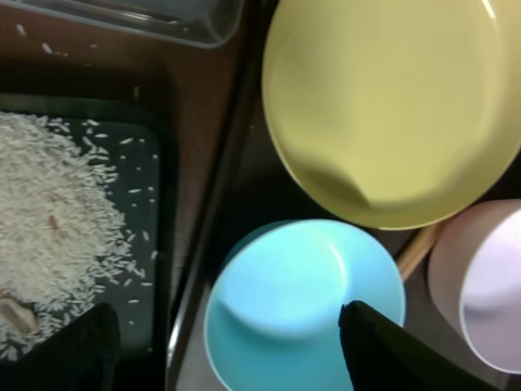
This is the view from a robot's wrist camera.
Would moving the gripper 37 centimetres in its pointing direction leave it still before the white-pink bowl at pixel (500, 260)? no
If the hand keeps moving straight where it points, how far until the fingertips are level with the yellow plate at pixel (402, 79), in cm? Looks like 16.9 centimetres.
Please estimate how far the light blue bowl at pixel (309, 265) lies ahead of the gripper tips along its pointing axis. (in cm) 12.5 centimetres or so.
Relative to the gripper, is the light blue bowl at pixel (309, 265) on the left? no
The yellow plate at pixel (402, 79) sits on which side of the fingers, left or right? Going by the photo, right.
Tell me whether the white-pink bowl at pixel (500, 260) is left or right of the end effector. I'm going with right.
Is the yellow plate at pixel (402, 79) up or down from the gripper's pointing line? It's up in the gripper's frame.
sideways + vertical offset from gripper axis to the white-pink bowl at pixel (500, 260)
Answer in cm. Go 21.1 centimetres right and 9.0 centimetres down.
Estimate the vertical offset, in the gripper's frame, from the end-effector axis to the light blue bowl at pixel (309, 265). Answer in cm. Go 7.7 centimetres down.
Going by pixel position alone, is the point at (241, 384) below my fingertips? Yes.
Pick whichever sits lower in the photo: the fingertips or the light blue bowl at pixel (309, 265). In the photo, the fingertips appear lower than the light blue bowl at pixel (309, 265).
